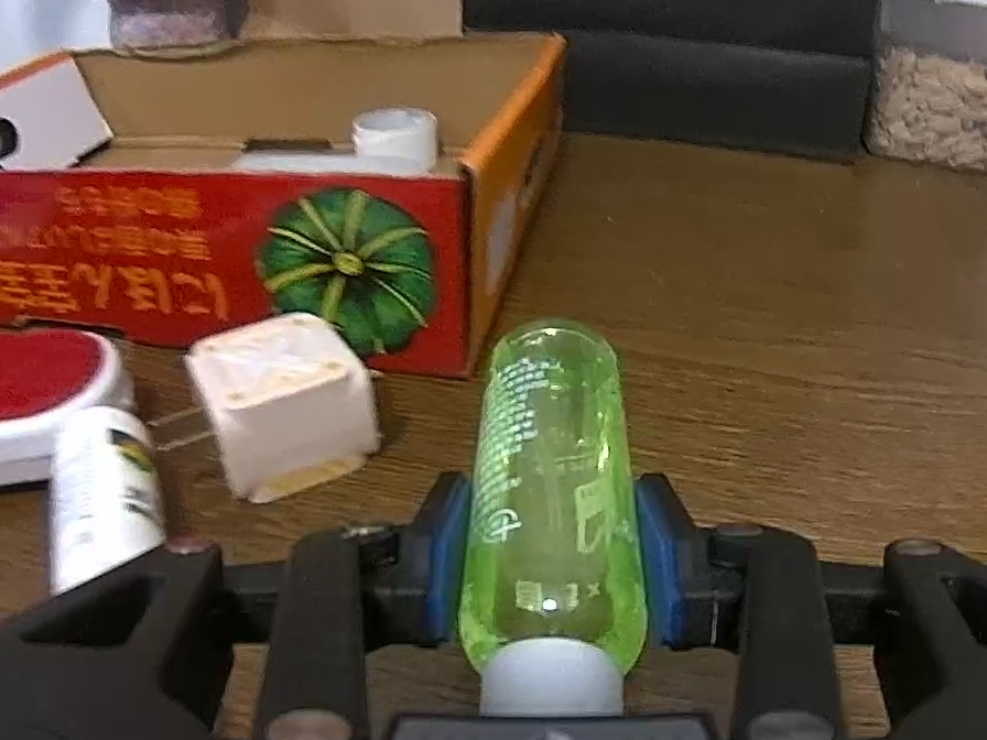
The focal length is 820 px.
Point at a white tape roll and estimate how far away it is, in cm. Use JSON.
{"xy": [393, 142], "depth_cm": 41.8}
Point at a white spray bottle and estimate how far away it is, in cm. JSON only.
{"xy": [100, 494], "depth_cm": 16.8}
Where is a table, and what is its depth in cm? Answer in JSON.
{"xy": [826, 341], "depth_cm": 29.1}
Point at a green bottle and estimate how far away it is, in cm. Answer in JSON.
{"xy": [551, 494], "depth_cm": 12.3}
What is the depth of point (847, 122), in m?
0.463
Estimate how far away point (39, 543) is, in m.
0.186
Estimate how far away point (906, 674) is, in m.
0.074
